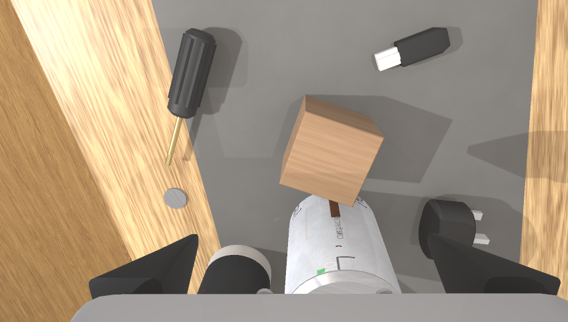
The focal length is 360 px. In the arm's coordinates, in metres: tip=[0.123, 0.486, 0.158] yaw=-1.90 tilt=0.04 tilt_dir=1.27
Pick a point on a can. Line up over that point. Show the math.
Can: at (336, 250)
Spot straight below the gripper: (309, 160)
Error right in the image: about 0.016 m
Error up in the image: about -0.045 m
Image right, in the arm's axes = (cos(yaw), sin(yaw)) = (cos(-1.90), sin(-1.90)) = (-0.323, -0.946)
Image up, in the arm's axes = (-sin(yaw), cos(yaw)) = (0.946, -0.323)
Move = error right * image right + error up * image up = 0.016 * (-0.323, -0.946) + (-0.045) * (0.946, -0.323) = (-0.048, -0.001) m
Target = tip + move = (0.123, 0.486) + (-0.048, -0.001) = (0.075, 0.485) m
Distance to move = sqrt((-0.048)^2 + (-0.001)^2) = 0.048 m
Lined up already (within 0.02 m)? 0.048 >= 0.02, so no
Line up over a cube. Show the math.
Cube: at (330, 151)
Spot straight below the gripper: (309, 160)
Error right in the image: about 0.014 m
Error up in the image: about 0.007 m
Image right, in the arm's axes = (cos(yaw), sin(yaw)) = (cos(-1.90), sin(-1.90)) = (-0.323, -0.946)
Image up, in the arm's axes = (-sin(yaw), cos(yaw)) = (0.946, -0.323)
Move = error right * image right + error up * image up = 0.014 * (-0.323, -0.946) + 0.007 * (0.946, -0.323) = (0.002, -0.016) m
Target = tip + move = (0.123, 0.486) + (0.002, -0.016) = (0.125, 0.470) m
Distance to move = sqrt(0.002^2 + (-0.016)^2) = 0.016 m
Lined up already (within 0.02 m)? 0.016 < 0.02, so yes
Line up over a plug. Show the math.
Plug: at (414, 48)
Spot straight below the gripper: (309, 160)
Error right in the image: about 0.070 m
Error up in the image: about 0.066 m
Image right, in the arm's axes = (cos(yaw), sin(yaw)) = (cos(-1.90), sin(-1.90)) = (-0.323, -0.946)
Image up, in the arm's axes = (-sin(yaw), cos(yaw)) = (0.946, -0.323)
Move = error right * image right + error up * image up = 0.070 * (-0.323, -0.946) + 0.066 * (0.946, -0.323) = (0.040, -0.088) m
Target = tip + move = (0.123, 0.486) + (0.040, -0.088) = (0.163, 0.398) m
Distance to move = sqrt(0.040^2 + (-0.088)^2) = 0.097 m
Lined up already (within 0.02 m)? 0.097 >= 0.02, so no
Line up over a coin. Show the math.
Coin: at (175, 198)
Spot straight below the gripper: (309, 160)
Error right in the image: about -0.114 m
Error up in the image: about -0.056 m
Image right, in the arm's axes = (cos(yaw), sin(yaw)) = (cos(-1.90), sin(-1.90)) = (-0.323, -0.946)
Image up, in the arm's axes = (-sin(yaw), cos(yaw)) = (0.946, -0.323)
Move = error right * image right + error up * image up = -0.114 * (-0.323, -0.946) + (-0.056) * (0.946, -0.323) = (-0.016, 0.126) m
Target = tip + move = (0.123, 0.486) + (-0.016, 0.126) = (0.107, 0.612) m
Distance to move = sqrt((-0.016)^2 + 0.126^2) = 0.127 m
Lined up already (within 0.02 m)? 0.127 >= 0.02, so no
